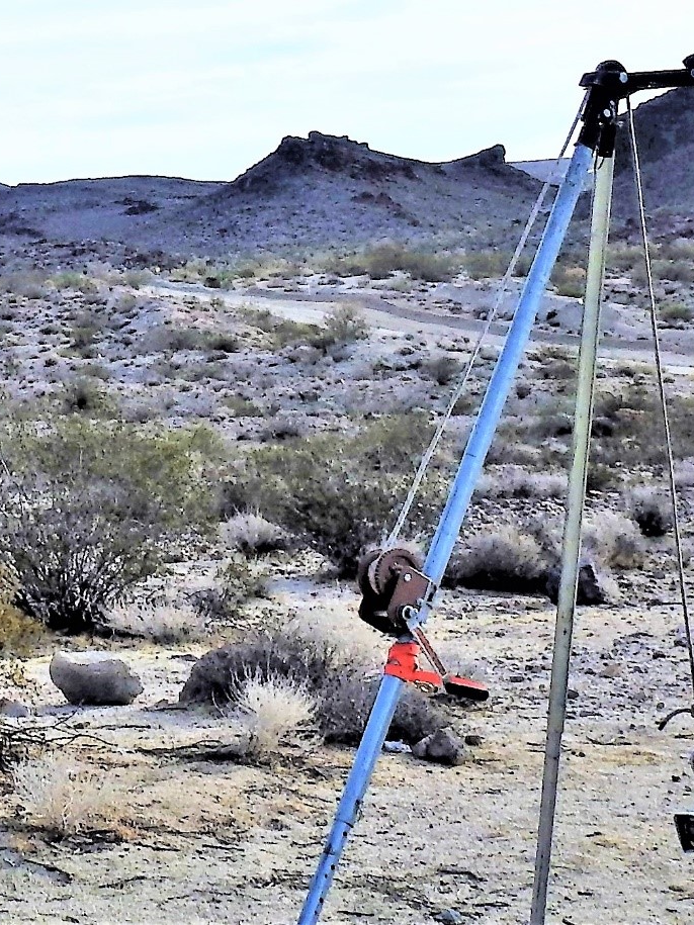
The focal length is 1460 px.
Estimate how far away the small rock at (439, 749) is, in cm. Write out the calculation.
Endpoints: (410, 745), (468, 756)
Real span ≈ 30.3 cm
Span in pixels = √((468 - 410)² + (756 - 745)²) = 59 px
Distance from the camera = focal length × real span / span in pixels = 1460 × 30.3 / 59 = 749.8 cm
